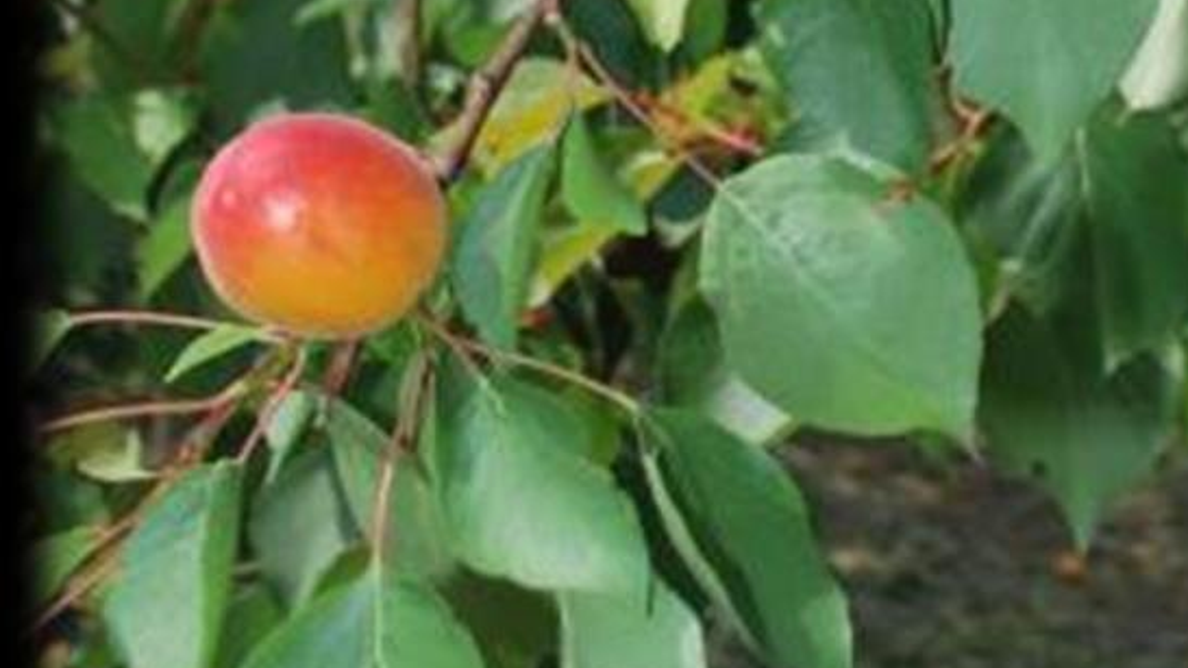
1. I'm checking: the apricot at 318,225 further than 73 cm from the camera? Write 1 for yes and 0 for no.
1
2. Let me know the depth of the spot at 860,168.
approximately 103.8 cm
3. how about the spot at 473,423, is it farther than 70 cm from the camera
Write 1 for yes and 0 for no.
1
